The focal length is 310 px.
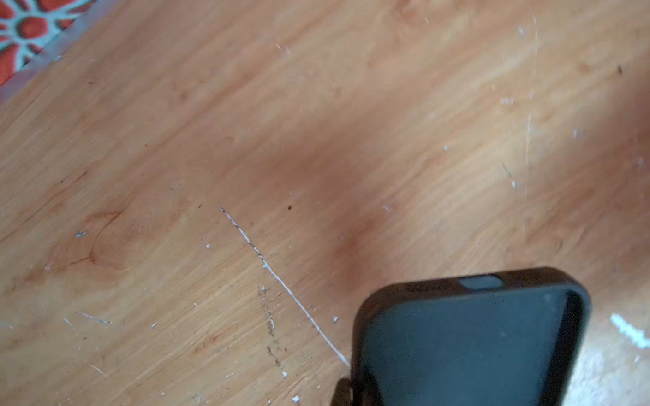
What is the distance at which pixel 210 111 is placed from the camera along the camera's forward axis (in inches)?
10.13

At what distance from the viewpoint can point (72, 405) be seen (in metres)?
0.266

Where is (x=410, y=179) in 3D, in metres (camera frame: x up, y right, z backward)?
(0.016, 0.062, -0.219)

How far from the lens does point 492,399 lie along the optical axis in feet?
0.325

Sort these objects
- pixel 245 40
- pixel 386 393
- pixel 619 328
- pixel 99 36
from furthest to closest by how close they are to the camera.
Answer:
pixel 99 36
pixel 245 40
pixel 619 328
pixel 386 393

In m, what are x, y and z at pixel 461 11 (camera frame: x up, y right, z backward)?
(0.128, 0.098, -0.220)

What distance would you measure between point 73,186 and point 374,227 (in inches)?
10.00

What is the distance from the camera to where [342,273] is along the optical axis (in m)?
0.225

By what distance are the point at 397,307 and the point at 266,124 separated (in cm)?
19.3

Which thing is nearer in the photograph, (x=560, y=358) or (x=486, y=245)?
(x=560, y=358)

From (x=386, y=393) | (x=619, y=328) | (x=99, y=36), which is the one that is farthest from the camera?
(x=99, y=36)

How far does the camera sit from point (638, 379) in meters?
0.179

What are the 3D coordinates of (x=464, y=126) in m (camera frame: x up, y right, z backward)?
(0.050, 0.099, -0.213)

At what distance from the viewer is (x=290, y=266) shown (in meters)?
0.234

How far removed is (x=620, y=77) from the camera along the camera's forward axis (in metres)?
0.194

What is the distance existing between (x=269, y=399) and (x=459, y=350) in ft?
0.612

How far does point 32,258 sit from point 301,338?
0.240 meters

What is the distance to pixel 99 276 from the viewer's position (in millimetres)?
268

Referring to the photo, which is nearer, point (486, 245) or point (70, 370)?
point (486, 245)

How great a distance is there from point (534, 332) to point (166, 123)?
10.92 inches

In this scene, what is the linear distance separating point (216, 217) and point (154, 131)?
0.085 metres

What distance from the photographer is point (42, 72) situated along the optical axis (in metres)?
0.295

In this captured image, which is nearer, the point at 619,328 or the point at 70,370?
the point at 619,328
